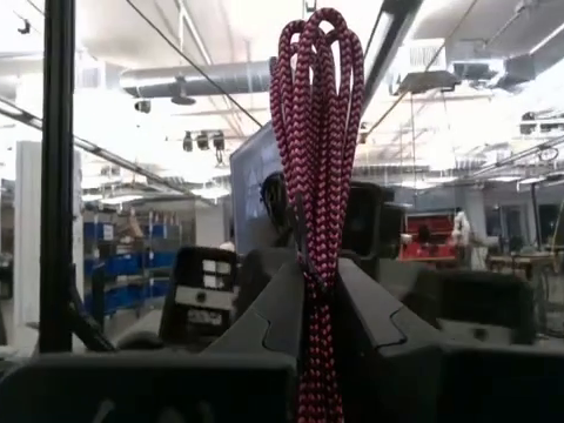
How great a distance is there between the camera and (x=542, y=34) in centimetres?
369.7

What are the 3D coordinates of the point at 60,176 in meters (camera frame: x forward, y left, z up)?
(0.554, 0.333, 0.052)

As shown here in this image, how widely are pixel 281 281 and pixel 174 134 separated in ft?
16.27

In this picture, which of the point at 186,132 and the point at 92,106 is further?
the point at 186,132

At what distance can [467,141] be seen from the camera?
4759mm

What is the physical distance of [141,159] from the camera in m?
4.72

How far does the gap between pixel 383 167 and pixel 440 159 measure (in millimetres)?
712

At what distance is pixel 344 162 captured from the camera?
104 mm

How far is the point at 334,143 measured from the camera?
0.10 meters

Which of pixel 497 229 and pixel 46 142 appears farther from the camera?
pixel 497 229

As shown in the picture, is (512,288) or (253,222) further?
(253,222)

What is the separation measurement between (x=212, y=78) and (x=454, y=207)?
3.34 meters

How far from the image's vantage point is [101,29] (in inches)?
126.71

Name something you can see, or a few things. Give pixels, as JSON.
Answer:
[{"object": "maroon cable", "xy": [316, 153]}]

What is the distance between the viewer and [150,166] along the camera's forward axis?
477.4 cm

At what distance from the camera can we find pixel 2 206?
4.25 m

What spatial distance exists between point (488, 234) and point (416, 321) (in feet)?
17.46

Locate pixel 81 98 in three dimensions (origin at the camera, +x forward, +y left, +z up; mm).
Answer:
(3638, 1977, 1118)
